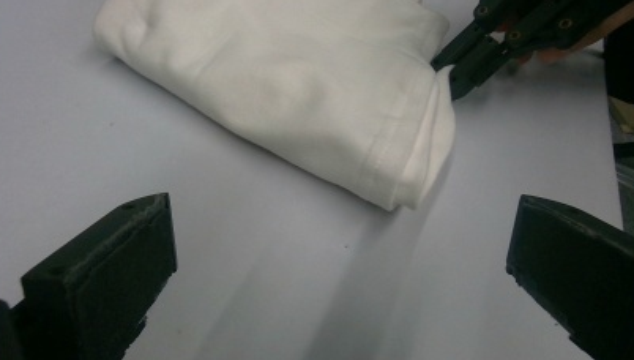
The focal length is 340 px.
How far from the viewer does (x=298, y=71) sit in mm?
169

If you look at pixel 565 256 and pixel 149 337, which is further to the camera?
pixel 149 337

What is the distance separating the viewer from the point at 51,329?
0.173ft

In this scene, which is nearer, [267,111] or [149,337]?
[149,337]

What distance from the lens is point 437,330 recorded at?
0.448ft

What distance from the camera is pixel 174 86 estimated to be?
0.169 metres

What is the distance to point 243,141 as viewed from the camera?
173mm

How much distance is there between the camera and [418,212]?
16.7cm

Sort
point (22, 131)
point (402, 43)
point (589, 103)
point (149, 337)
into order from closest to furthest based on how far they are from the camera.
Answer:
point (149, 337) → point (22, 131) → point (402, 43) → point (589, 103)

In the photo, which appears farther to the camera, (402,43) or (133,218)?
(402,43)

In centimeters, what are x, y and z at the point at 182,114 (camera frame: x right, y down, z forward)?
(-7.0, -3.4, 17.6)

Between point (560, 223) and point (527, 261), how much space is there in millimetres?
13

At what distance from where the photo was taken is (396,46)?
199 mm

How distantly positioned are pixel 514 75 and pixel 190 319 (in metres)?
0.263

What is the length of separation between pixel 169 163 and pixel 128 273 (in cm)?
10.0

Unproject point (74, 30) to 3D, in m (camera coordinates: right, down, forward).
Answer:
(-0.143, -0.088, 0.198)

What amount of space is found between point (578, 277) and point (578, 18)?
0.167 meters

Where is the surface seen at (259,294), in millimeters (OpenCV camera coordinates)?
(-22, 44, 132)

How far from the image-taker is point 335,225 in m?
0.156

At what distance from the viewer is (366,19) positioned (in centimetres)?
20.7

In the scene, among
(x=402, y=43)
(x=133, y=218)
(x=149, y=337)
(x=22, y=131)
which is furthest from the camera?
(x=402, y=43)

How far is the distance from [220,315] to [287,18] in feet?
0.528

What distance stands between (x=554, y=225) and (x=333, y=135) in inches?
3.67
